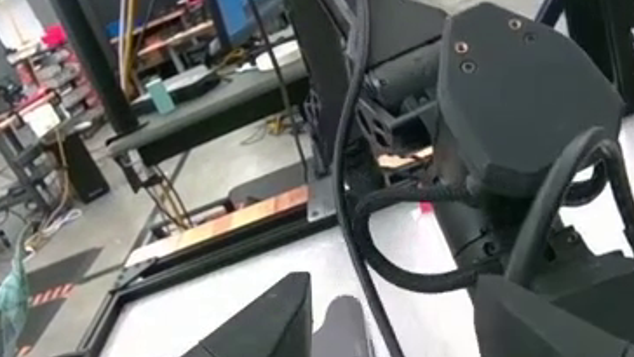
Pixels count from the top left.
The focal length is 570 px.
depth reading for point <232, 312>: 65 centimetres
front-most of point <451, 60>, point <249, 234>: Point <451, 60>
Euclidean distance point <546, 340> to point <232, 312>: 60 centimetres
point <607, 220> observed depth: 52 centimetres
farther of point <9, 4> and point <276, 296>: Point <9, 4>
